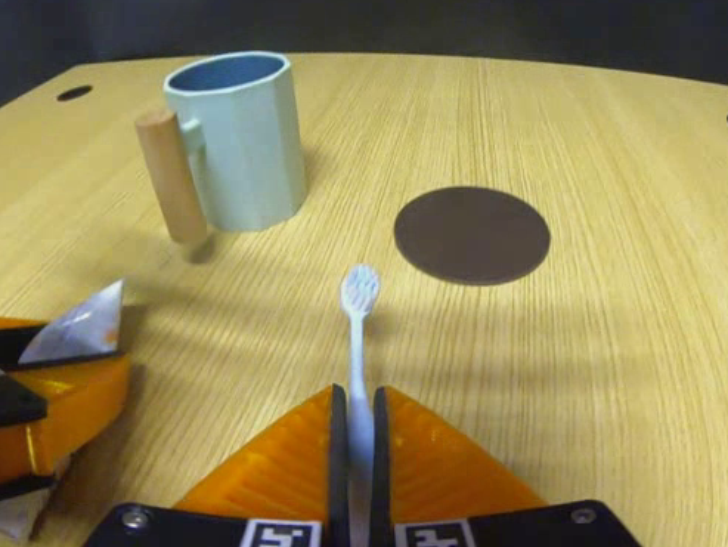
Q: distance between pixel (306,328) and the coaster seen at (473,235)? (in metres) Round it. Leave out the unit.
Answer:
0.11
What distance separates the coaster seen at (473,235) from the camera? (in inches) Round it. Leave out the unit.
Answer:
11
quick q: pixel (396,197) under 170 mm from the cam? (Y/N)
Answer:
N
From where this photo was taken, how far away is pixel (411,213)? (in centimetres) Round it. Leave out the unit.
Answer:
29
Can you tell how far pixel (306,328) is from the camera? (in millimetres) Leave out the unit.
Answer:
233
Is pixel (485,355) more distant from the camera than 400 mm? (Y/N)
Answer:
N
